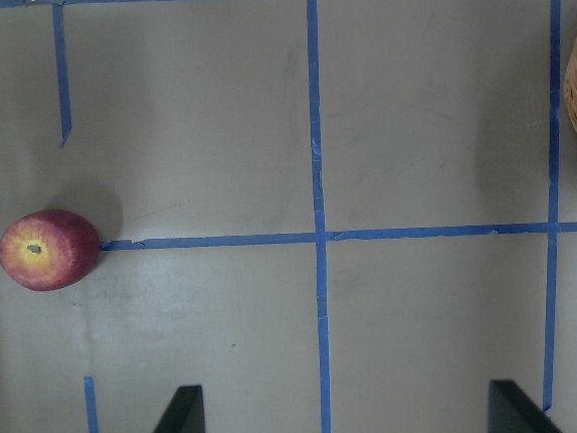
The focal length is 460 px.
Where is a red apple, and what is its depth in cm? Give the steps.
Position in the image: (48, 250)
Opposite edges: (32, 214), (67, 285)
Size in pixels = sqrt((67 - 32)**2 + (285 - 214)**2) = 79 px
True size ~ 7.0 cm
Depth = focal length * true size / size in pixels = 460 * 7.0 / 79 = 40.8 cm
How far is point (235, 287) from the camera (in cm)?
47.4
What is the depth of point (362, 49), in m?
0.448
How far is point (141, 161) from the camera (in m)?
0.457
